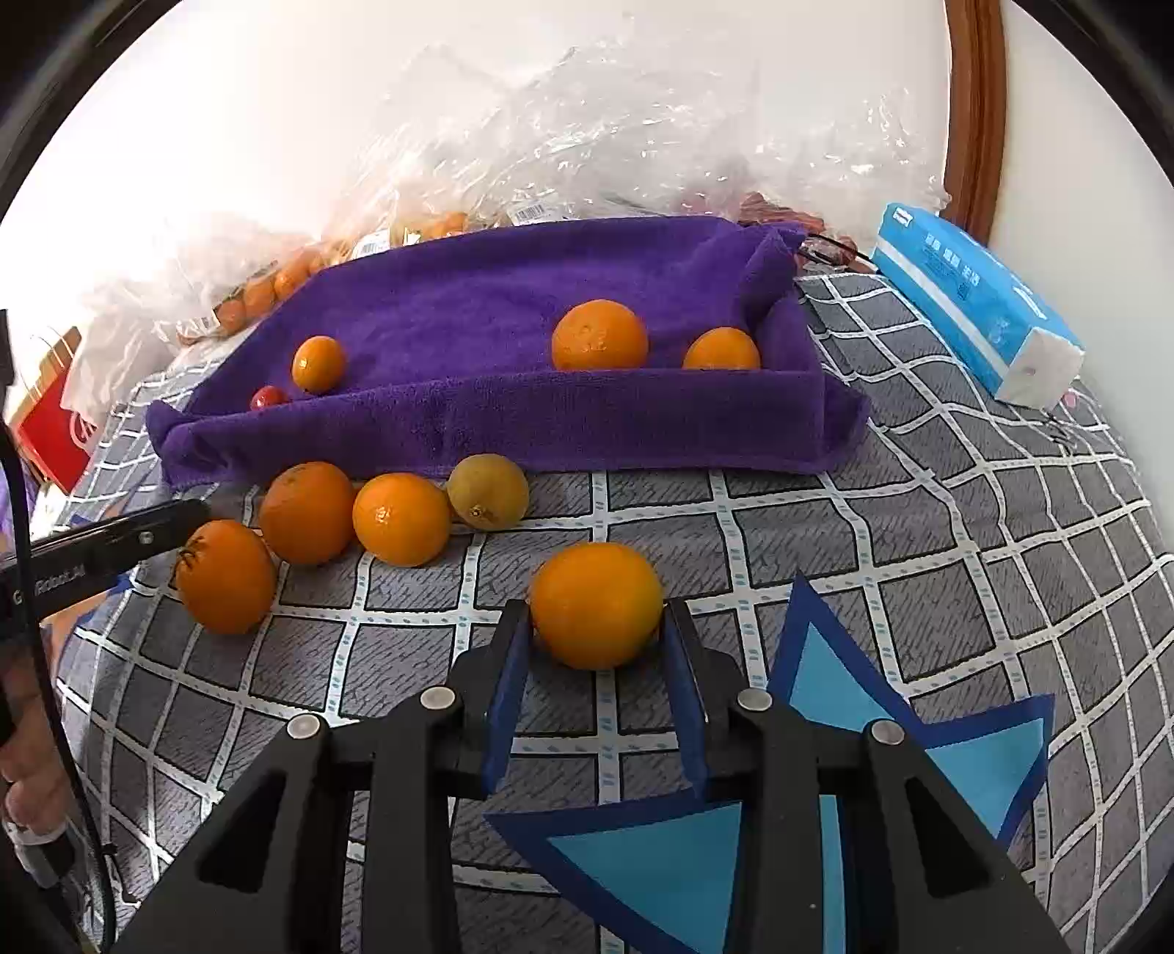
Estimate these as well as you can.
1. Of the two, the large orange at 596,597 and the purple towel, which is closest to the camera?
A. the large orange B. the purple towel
A
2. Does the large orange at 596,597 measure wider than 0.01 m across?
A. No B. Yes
B
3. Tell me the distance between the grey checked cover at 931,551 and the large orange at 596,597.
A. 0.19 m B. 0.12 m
B
